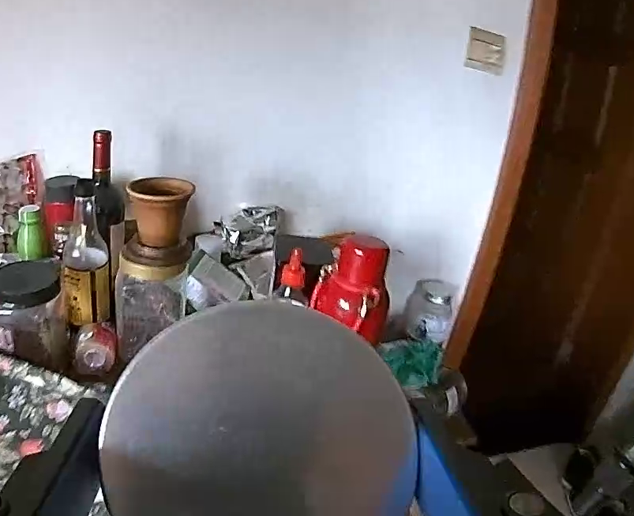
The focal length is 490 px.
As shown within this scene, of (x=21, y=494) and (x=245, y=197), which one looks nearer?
(x=21, y=494)

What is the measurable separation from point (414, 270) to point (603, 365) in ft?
3.460

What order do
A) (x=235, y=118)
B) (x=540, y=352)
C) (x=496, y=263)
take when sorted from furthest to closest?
(x=540, y=352), (x=496, y=263), (x=235, y=118)

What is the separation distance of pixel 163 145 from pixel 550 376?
171.8 cm

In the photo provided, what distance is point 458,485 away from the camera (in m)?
0.084

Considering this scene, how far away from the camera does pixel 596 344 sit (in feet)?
5.230

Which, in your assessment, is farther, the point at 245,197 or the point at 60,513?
the point at 245,197

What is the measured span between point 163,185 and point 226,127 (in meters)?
0.274

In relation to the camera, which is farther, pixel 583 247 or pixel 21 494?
pixel 583 247

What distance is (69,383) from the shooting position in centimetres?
50.1

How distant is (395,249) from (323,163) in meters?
0.254

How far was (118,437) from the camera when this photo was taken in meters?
0.092

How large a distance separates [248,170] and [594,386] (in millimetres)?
1536

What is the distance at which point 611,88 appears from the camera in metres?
1.434

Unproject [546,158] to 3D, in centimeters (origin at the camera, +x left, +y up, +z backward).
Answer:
(-91.7, 39.6, -174.6)

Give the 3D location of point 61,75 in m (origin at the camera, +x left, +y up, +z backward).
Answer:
(0.428, 0.322, -0.708)

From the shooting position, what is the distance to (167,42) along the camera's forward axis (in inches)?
29.03

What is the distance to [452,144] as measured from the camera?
0.955 m

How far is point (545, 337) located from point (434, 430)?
1.959 metres

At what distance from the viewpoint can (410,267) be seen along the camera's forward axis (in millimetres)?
1068

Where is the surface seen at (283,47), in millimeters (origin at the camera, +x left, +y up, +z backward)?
(51, 367, -792)

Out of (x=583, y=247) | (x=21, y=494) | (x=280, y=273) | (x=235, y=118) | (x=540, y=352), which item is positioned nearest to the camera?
(x=21, y=494)

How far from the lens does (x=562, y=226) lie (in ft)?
5.628
